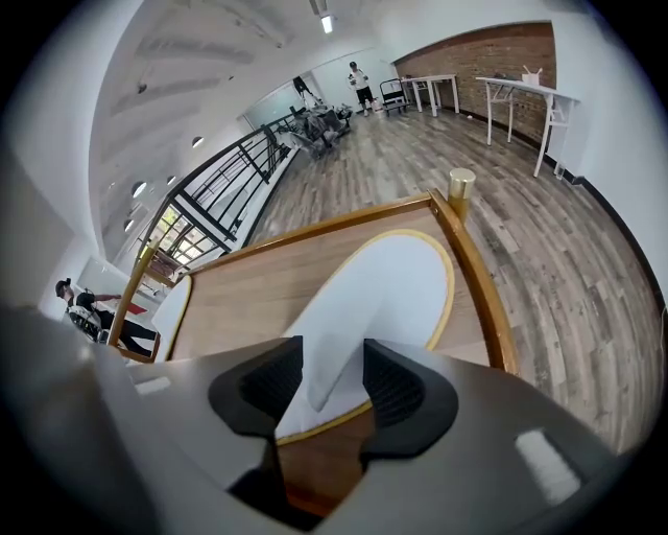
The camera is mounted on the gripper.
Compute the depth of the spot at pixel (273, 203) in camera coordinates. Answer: 84.3 in
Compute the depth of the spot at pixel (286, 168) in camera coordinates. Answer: 116.3 in
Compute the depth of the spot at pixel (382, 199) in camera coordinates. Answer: 48.2 in
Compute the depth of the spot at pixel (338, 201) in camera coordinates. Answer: 57.6 in
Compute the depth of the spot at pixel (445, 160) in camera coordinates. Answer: 47.4 in
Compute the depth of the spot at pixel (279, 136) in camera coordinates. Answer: 83.6 in
